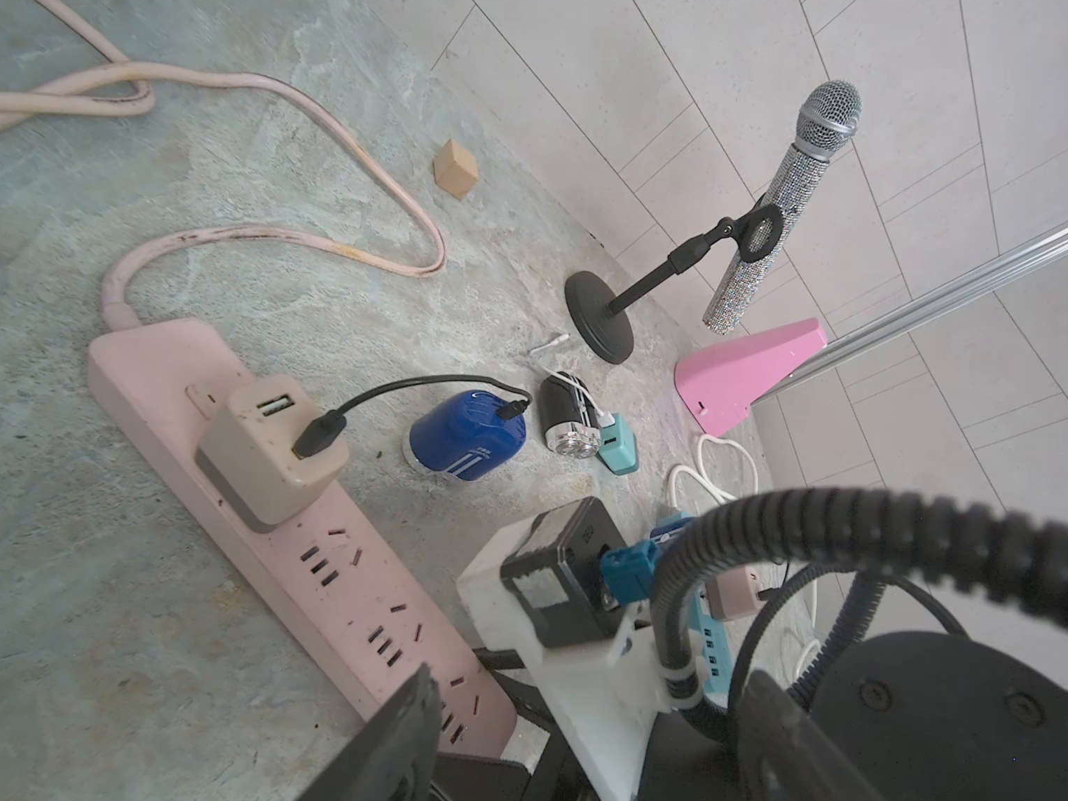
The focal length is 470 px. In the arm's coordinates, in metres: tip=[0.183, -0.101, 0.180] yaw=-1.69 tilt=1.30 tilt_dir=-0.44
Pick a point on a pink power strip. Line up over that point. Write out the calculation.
Pink power strip: at (323, 570)
Going straight down, the gripper lands at: (591, 686)
Offset right in the image ≈ -0.005 m
Offset up in the image ≈ 0.065 m
Image right, in the arm's axes = (cos(yaw), sin(yaw)) = (cos(-1.69), sin(-1.69)) = (-0.119, -0.993)
Image up, in the arm's axes = (-sin(yaw), cos(yaw)) = (0.993, -0.119)
Move = offset right * image right + offset up * image up = -0.005 * (-0.119, -0.993) + 0.065 * (0.993, -0.119) = (0.065, -0.003) m
New position = tip + move = (0.183, -0.101) + (0.065, -0.003) = (0.248, -0.104) m
Distance to move = sqrt(0.065^2 + (-0.003)^2) = 0.065 m
Already lined up (within 0.02 m)? 0.065 >= 0.02, so no
